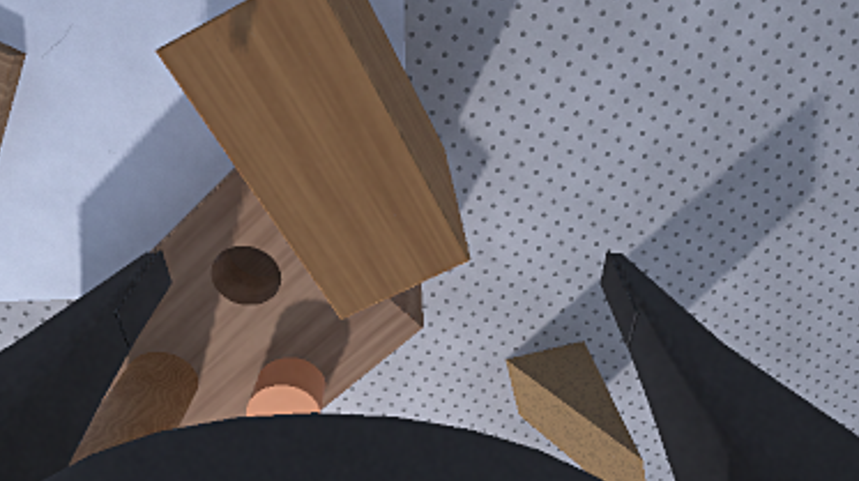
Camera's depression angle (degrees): 63
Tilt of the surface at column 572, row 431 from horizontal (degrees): 61
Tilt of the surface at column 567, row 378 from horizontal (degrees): 90
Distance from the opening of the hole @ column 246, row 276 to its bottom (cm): 2.5
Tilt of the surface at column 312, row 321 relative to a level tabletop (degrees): 0
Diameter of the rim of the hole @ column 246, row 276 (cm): 3.1
